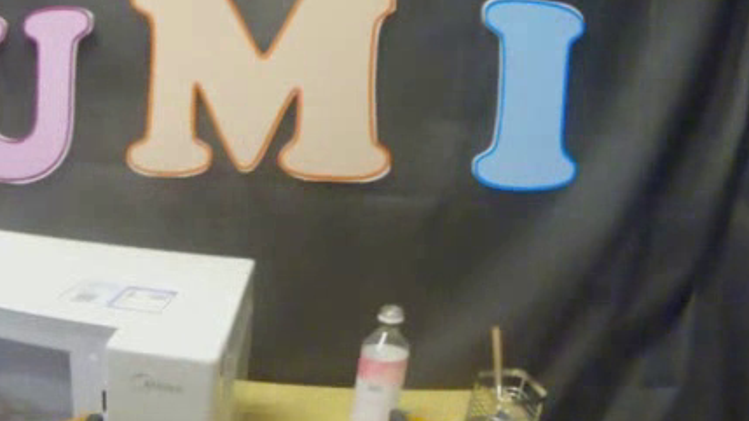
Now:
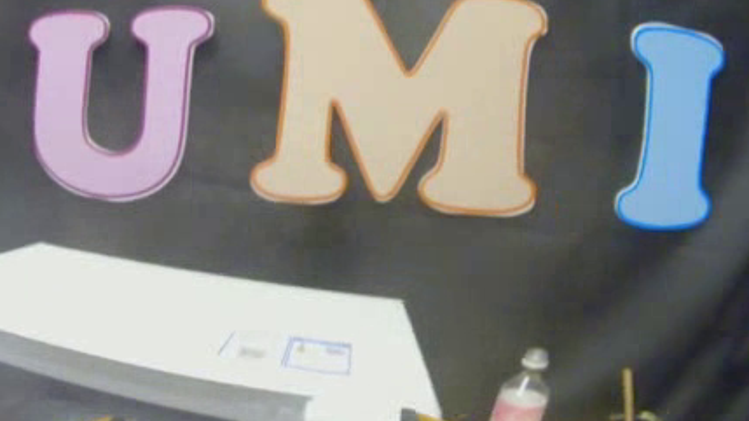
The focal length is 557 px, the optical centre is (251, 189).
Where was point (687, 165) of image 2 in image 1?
[547, 129]
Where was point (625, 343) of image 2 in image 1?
[499, 303]
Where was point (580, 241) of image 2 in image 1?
[441, 205]
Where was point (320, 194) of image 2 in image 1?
[188, 168]
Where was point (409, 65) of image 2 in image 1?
[263, 48]
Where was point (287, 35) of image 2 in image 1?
[153, 27]
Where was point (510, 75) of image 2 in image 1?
[360, 53]
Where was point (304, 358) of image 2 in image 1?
[129, 301]
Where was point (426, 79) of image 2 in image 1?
[280, 60]
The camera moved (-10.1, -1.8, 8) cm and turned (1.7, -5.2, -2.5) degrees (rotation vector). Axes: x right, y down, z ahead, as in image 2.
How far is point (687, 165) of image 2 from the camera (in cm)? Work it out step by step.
Same point in image 1: (547, 129)
Lens distortion: too large to triangulate
Depth ≈ 58.1 cm
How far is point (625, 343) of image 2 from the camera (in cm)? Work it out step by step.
Same point in image 1: (499, 303)
Lens distortion: too large to triangulate
Depth ≈ 61.8 cm
